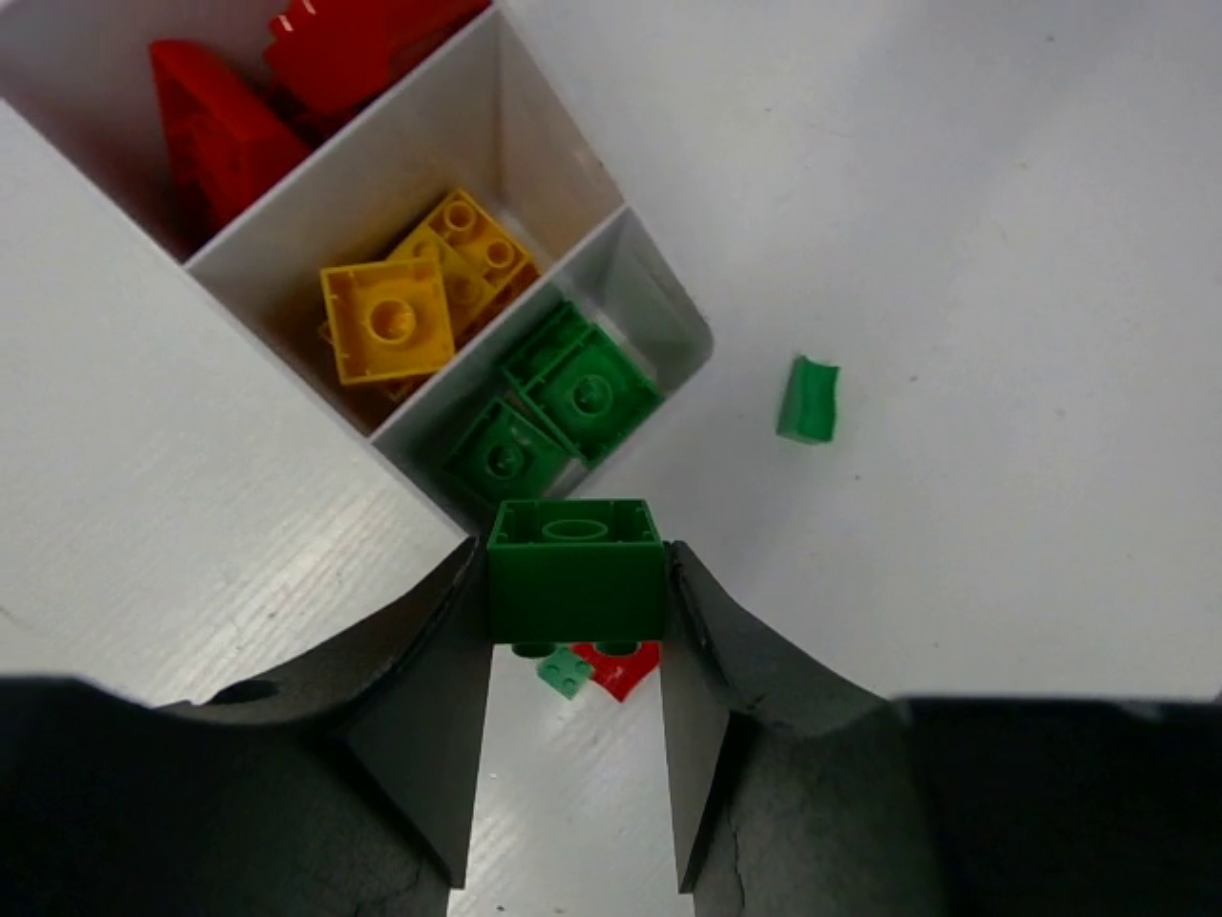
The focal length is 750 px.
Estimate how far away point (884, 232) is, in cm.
30.6
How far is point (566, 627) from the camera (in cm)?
13.7
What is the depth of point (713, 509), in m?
0.291
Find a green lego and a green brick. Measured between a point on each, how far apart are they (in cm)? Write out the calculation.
Green lego: at (575, 564), depth ~ 13.4 cm
Green brick: at (503, 459), depth ~ 25.7 cm
Offset in the image plane ~ 3.6 cm
Depth offset = 25.7 - 13.4 = 12.3 cm
Straight-line distance = sqrt(offset in the image plane**2 + depth offset**2) = sqrt(3.6**2 + 12.3**2) = 12.8 cm
